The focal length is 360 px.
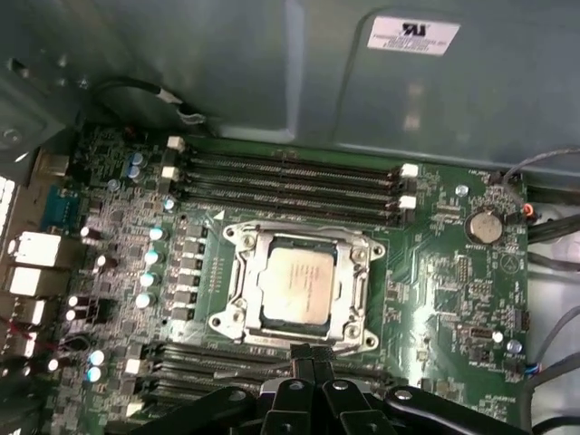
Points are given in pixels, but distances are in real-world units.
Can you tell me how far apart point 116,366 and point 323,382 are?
0.15 m

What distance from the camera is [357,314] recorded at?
0.21 metres

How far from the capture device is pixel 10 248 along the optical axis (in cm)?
19.6

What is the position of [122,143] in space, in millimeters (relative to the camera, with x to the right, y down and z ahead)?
(-114, -53, 242)

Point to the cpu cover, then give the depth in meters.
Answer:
(356, 287), 0.218 meters

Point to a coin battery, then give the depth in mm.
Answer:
(484, 227), 224 mm

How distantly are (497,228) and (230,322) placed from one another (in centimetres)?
17.5

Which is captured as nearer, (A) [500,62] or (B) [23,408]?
(A) [500,62]

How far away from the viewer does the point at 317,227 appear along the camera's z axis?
22.8 centimetres

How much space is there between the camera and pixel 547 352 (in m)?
0.23

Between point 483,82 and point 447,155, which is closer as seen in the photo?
point 483,82

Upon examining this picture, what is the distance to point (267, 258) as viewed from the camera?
0.22 metres

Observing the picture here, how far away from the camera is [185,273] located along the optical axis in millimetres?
221

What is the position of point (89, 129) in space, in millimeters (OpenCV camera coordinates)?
(-137, -64, 243)

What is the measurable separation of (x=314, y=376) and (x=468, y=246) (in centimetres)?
15.1

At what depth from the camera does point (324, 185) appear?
0.764ft

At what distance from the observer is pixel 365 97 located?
17.7 cm

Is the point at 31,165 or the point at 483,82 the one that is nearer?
the point at 483,82

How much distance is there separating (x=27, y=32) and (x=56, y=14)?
1.8 centimetres
